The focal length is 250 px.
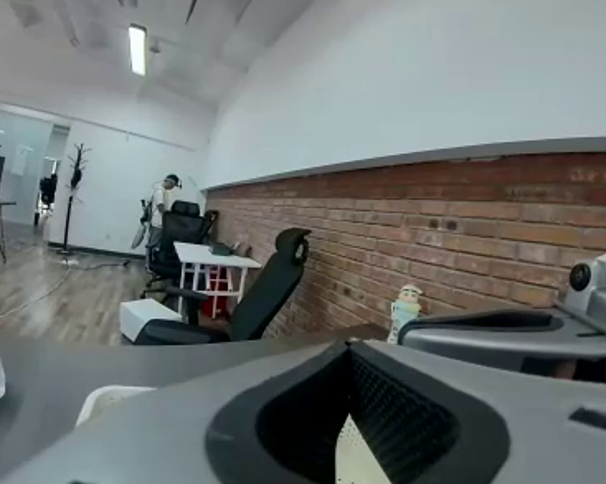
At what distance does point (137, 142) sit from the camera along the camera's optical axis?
3925mm

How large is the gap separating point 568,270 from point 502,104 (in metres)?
0.50

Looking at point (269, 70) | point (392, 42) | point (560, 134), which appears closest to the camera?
point (560, 134)

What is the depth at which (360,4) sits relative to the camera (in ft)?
3.62

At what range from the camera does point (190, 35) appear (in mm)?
2527

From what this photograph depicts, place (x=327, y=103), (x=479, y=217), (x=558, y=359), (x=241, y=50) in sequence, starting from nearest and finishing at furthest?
(x=558, y=359) → (x=479, y=217) → (x=327, y=103) → (x=241, y=50)

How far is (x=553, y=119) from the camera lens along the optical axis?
386 millimetres

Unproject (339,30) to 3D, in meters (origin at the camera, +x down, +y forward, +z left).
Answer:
(-1.341, 1.257, -0.188)

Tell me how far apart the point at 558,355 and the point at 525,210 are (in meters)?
0.73

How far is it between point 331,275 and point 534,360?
1205 mm

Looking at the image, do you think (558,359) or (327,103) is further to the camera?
(327,103)

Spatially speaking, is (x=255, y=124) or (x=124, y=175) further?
(x=124, y=175)

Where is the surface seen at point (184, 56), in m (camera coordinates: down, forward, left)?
(-2.690, 3.052, 1.870)

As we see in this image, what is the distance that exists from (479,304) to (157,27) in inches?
160.30

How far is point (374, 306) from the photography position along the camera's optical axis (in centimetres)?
101.3

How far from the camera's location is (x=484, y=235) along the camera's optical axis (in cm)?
65.7

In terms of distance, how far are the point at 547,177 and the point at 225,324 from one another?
2.64 metres

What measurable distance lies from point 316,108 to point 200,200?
3.87 metres

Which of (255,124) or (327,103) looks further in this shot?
(255,124)

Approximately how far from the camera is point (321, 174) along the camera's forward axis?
4.787ft

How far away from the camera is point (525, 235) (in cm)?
54.7

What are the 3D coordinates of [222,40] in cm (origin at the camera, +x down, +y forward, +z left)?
(-248.5, 255.3, 110.4)

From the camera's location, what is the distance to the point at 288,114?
1.66 metres
